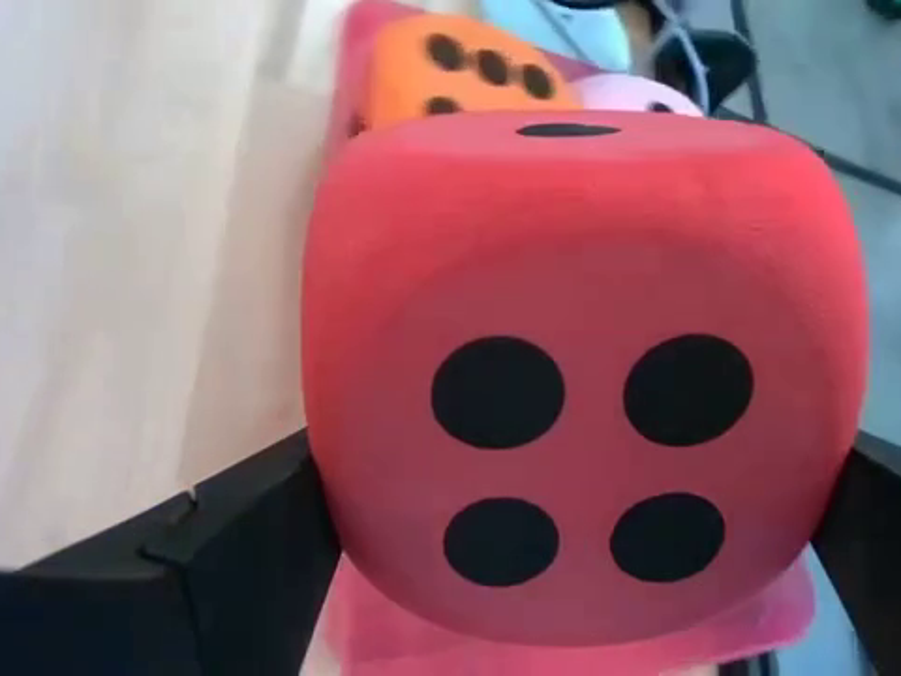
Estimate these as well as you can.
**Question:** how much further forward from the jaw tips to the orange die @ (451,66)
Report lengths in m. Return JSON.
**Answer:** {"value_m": 0.143}

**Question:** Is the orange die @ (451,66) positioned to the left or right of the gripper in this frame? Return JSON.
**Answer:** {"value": "left"}

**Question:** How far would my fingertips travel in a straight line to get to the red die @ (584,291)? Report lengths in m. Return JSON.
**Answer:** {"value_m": 0.044}

